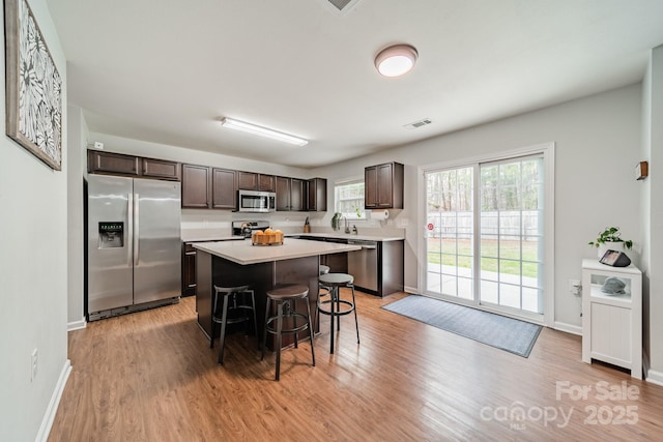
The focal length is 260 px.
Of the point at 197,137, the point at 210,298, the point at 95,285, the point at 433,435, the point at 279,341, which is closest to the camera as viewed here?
the point at 433,435

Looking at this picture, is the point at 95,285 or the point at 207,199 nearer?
the point at 95,285

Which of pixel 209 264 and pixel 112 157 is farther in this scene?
pixel 112 157

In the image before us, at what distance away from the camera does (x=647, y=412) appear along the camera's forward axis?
1.67 m

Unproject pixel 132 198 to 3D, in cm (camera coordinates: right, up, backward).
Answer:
(-265, 30, -341)

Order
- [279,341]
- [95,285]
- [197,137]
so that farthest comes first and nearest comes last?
[197,137] → [95,285] → [279,341]

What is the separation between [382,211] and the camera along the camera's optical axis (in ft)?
15.3

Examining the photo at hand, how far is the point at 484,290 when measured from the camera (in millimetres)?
3555

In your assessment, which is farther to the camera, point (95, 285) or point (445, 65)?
point (95, 285)

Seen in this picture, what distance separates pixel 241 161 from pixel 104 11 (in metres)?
3.75

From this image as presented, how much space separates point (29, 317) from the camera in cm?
133

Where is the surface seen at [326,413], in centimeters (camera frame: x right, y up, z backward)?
(-3, -124, -165)

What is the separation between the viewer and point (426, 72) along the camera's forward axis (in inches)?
89.0

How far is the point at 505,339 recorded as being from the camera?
2678 millimetres

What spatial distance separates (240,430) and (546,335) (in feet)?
10.2

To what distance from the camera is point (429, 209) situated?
4.12m

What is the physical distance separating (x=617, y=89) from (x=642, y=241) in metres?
1.51

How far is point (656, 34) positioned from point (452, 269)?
2940 mm

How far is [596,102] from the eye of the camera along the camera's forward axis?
8.72ft

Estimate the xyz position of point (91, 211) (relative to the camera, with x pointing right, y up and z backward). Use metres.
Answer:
(-2.96, 0.11, -3.16)

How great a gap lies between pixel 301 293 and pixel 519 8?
2.46m

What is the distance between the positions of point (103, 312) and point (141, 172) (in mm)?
1934

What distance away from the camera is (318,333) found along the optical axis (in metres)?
2.78
